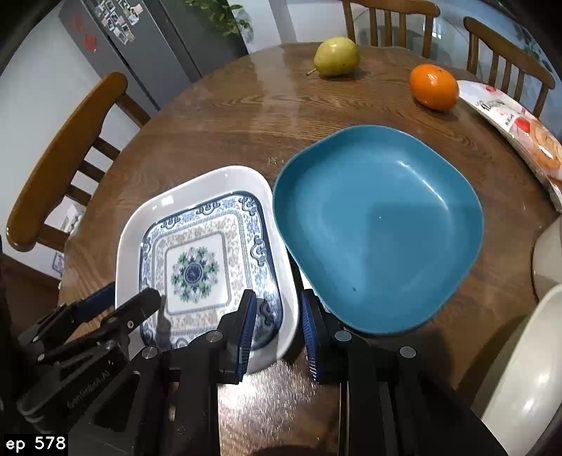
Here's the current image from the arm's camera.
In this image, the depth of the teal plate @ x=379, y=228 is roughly 132 millimetres.
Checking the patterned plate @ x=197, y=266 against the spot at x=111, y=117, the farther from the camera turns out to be the spot at x=111, y=117.
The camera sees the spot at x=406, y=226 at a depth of 127 millimetres.
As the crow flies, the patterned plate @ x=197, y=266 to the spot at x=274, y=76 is 287 millimetres.
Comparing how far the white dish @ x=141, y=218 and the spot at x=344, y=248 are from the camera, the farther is the white dish @ x=141, y=218.
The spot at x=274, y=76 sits 256 millimetres from the camera.
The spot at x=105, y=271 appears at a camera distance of 185 millimetres.
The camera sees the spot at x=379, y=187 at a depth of 142 millimetres.
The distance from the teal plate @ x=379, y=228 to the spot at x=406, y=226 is 20 millimetres.
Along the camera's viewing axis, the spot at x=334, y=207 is 144 millimetres out.
